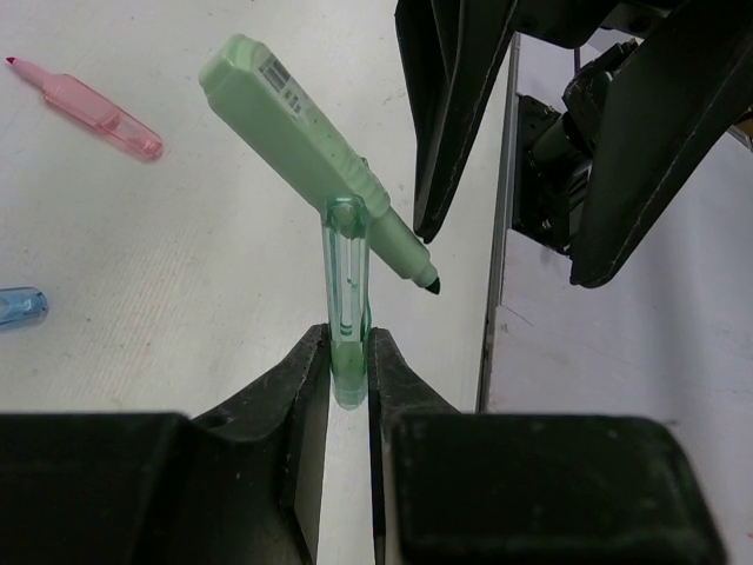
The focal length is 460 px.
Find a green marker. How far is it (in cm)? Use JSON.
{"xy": [252, 91], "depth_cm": 9.1}
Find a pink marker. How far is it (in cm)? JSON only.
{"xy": [64, 91], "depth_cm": 32.8}
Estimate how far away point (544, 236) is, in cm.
48.8
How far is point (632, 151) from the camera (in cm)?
11.9
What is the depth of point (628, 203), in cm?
11.5
